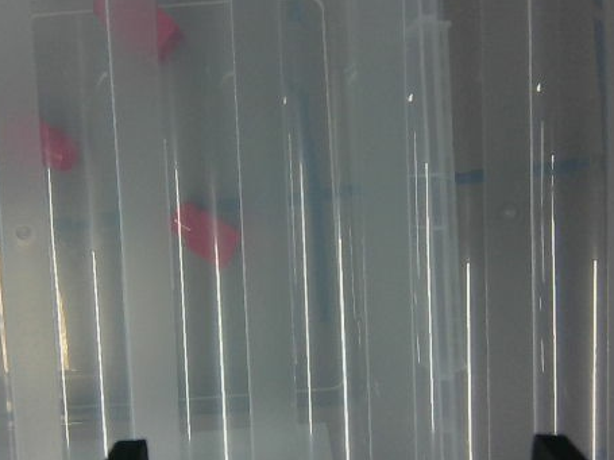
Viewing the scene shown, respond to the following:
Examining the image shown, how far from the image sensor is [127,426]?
1.033 feet

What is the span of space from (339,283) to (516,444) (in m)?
0.125

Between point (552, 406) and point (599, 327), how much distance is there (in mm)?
48

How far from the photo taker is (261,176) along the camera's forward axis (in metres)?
0.308

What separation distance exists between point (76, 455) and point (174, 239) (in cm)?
12.1

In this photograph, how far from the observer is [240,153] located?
306 mm

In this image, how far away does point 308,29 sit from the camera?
303mm

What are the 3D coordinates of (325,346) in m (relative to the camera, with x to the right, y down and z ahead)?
(0.010, 0.059, 0.317)

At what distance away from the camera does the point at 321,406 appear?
320mm

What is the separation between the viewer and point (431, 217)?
314mm

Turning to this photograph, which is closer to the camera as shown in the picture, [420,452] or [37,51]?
[37,51]

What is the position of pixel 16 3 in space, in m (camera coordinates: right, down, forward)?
(-0.139, -0.109, 0.295)

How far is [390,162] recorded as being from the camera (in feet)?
1.020

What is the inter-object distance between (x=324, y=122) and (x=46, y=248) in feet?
0.493

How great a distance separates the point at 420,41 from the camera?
30.6 cm

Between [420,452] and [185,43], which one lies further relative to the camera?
[420,452]

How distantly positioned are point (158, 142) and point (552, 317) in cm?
21.7

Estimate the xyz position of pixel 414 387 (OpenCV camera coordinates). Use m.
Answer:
(0.055, 0.081, 0.322)

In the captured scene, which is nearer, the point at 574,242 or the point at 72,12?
the point at 72,12

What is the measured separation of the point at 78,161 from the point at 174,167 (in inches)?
1.83

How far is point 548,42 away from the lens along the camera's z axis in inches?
12.15
